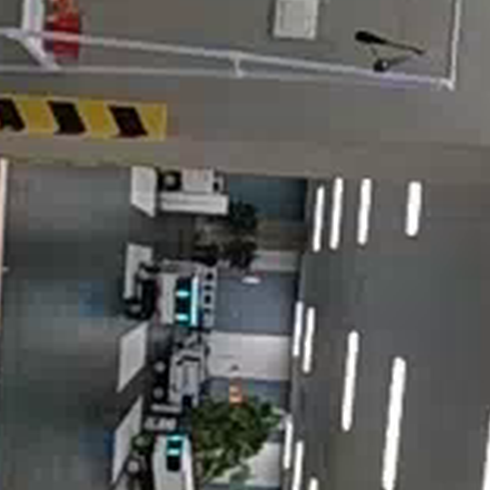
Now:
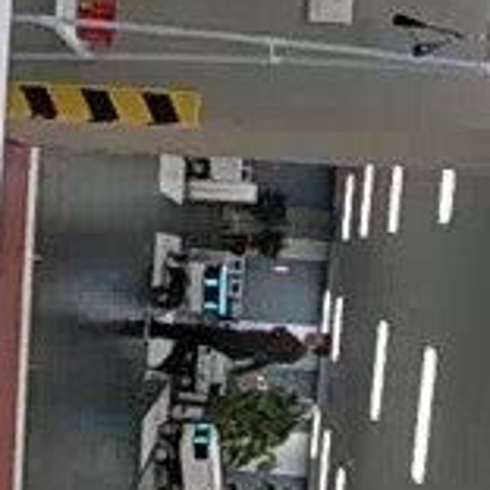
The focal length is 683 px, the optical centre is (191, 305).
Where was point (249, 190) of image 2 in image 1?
[221, 201]
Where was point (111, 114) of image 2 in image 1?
[78, 126]
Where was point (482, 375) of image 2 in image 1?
[449, 384]
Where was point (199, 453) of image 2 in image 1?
[171, 465]
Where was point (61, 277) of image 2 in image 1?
[31, 287]
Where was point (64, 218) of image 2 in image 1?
[33, 229]
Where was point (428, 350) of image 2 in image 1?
[397, 359]
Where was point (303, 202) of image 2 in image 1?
[274, 214]
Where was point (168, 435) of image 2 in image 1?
[140, 447]
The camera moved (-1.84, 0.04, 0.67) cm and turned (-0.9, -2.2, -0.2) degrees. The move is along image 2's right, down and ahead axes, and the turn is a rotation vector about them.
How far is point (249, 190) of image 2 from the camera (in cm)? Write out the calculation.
Same point in image 1: (221, 201)
Lens distortion: small
With the camera's turn undone = (221, 201) rotated by (0.9, 2.2, 0.2) degrees = (248, 190)
Parallax in x = 248 − 249 = -1 px, too small to triangulate
Depth by eye ≈ 909.9 cm
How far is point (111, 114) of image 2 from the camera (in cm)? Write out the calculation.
Same point in image 1: (78, 126)
Lens distortion: small
With the camera's turn undone = (78, 126) rotated by (0.9, 2.2, 0.2) degrees = (105, 115)
Parallax in x = 105 − 111 = -6 px, too small to triangulate
Depth by eye ≈ 208.2 cm
